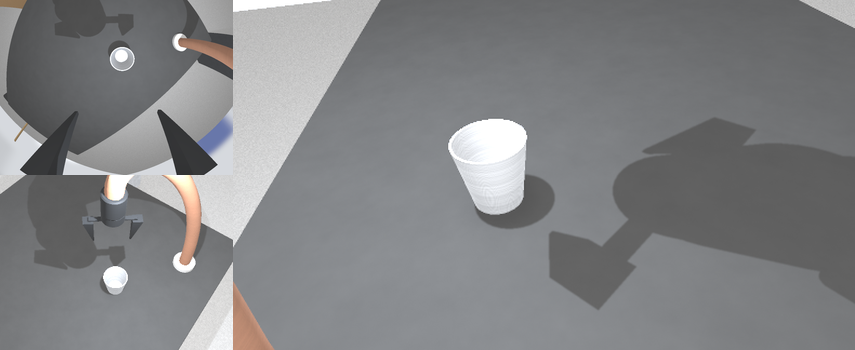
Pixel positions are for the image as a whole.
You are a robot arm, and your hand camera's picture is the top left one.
[request] How far is the cup at (122, 59) from me, looking through this camera?
[reply] Roughly 423 mm.
[request] Need depth of point (84, 20) from the camera.
[reply] Roughly 345 mm.
[request] Who's farther from the camera here, point (53, 22) or point (71, 105)?
[reply] Point (71, 105).
